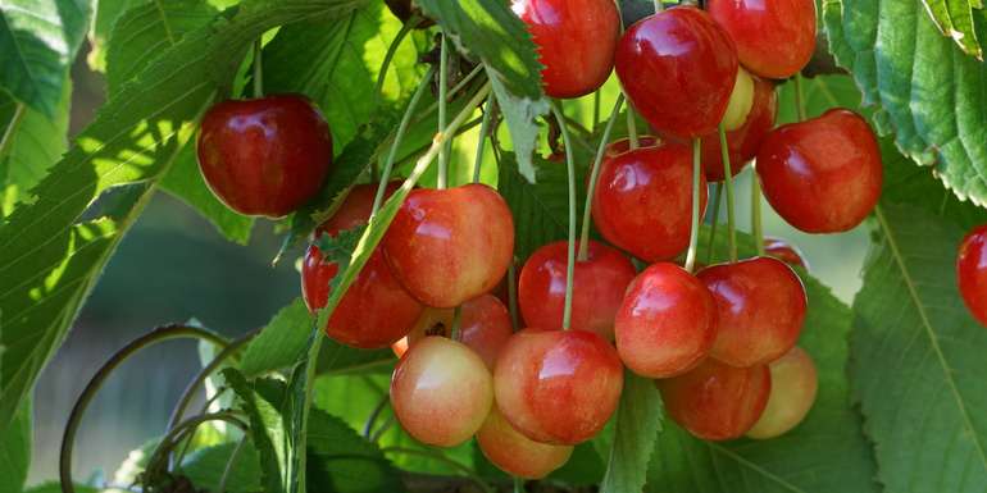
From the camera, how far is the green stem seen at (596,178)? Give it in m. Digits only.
0.410
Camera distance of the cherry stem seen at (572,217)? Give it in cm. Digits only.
39.8
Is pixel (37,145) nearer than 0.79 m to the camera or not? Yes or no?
Yes
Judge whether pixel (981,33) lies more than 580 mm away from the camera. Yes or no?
No
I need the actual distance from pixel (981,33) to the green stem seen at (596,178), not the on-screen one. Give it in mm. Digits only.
75
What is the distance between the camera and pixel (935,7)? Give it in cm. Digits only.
40.0
